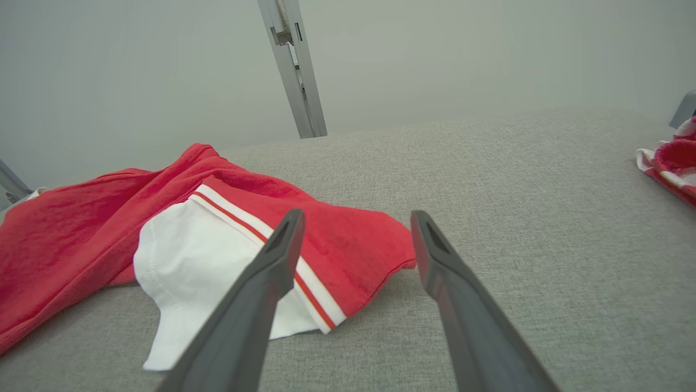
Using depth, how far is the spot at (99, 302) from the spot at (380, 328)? Around 228 mm.
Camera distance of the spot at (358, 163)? It's 313 mm away.
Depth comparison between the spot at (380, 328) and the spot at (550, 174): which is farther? It's the spot at (550, 174).
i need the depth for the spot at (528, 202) That's 223 mm.
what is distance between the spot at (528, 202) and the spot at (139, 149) roughly 925 mm
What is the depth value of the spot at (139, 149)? Close to 752 mm.
